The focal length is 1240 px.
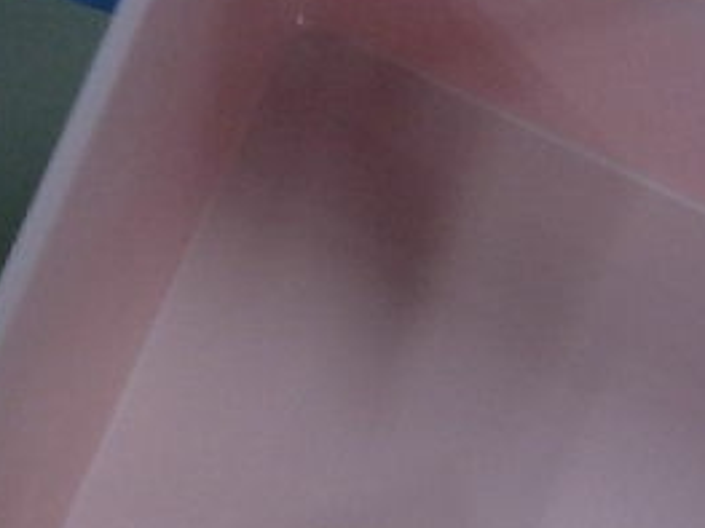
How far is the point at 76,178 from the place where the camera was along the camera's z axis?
7.85 inches

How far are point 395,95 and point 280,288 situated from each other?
0.054 metres

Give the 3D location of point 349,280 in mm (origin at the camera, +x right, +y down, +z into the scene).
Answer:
(-1, 4, 300)

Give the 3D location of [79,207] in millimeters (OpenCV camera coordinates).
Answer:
(-45, -9, 207)

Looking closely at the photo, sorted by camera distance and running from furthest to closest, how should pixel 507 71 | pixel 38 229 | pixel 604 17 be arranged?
pixel 507 71
pixel 604 17
pixel 38 229

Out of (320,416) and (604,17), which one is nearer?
(604,17)

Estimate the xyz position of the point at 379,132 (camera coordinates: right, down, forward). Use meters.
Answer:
(0.006, -0.031, 0.304)

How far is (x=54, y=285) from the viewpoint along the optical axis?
0.211 meters

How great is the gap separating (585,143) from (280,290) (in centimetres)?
8.1

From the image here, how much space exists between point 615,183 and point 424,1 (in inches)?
2.76

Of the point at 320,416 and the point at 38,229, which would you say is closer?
the point at 38,229

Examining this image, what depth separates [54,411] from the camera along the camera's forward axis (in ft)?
0.801

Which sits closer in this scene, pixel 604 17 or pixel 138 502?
pixel 604 17

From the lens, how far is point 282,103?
304mm

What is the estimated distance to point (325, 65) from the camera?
1.000ft

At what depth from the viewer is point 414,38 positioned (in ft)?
0.950

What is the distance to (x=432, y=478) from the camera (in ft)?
0.972

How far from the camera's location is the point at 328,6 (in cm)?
29.3

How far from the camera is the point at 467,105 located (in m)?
0.304

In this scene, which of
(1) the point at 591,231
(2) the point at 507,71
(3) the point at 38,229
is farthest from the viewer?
(1) the point at 591,231

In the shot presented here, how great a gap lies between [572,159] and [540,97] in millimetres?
24

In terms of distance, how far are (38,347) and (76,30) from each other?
0.372ft
